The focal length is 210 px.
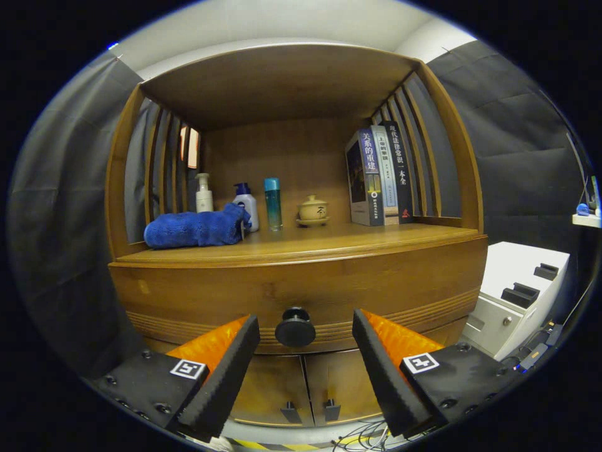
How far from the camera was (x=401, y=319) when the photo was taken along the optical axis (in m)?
0.217

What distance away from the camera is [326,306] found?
0.710ft

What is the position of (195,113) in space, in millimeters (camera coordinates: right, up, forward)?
(-279, 347, 415)

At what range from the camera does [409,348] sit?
78 millimetres

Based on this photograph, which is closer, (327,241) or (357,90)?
(327,241)

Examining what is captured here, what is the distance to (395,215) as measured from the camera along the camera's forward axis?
1.334ft

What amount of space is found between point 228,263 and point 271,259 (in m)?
0.049

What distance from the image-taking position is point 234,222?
309 millimetres

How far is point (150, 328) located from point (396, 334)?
338 millimetres

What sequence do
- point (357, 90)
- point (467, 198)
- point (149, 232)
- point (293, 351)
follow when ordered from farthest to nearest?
point (357, 90) → point (149, 232) → point (467, 198) → point (293, 351)

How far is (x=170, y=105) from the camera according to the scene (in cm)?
33.2

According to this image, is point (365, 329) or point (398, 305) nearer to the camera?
point (365, 329)

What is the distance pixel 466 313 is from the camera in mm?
210

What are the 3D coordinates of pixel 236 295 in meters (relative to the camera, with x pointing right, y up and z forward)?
(-0.074, -0.091, 0.216)

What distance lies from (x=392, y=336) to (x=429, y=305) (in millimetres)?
176

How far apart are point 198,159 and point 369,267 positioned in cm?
57.4

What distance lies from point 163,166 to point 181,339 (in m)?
0.389

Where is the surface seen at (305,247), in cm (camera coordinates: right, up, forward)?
(0.5, -2.9, 24.9)

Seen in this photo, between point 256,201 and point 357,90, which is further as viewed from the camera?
point 256,201

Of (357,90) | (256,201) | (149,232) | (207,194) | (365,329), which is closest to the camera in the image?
(365,329)

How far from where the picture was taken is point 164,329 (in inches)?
8.55

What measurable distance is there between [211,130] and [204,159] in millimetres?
118

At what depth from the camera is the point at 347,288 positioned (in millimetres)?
215
